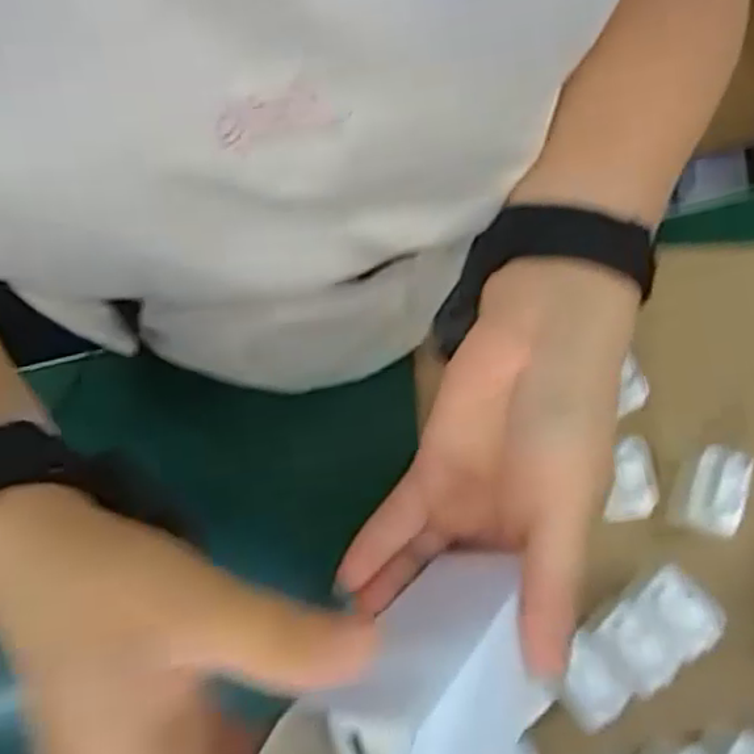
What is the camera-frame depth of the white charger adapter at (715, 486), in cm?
41.6
